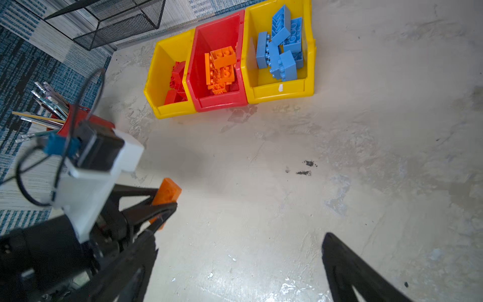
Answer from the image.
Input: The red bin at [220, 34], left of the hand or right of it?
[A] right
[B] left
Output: B
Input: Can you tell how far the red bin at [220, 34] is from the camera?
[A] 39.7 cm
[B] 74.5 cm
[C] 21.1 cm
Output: A
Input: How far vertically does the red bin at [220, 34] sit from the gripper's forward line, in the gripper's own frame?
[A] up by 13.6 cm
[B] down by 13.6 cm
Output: A
